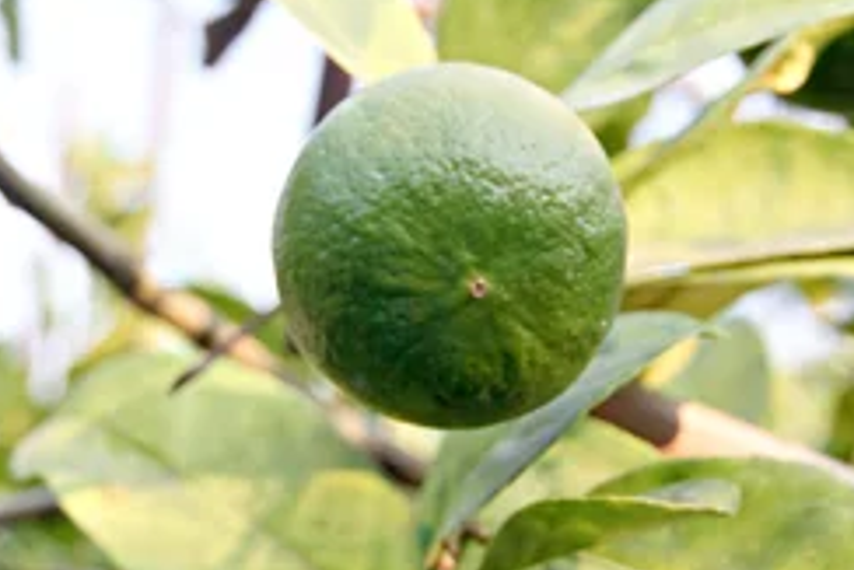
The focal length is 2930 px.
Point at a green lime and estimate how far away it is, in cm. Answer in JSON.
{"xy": [449, 246], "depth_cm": 37.9}
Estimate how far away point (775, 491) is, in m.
0.403
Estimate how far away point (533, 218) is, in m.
0.377
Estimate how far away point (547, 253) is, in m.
0.378
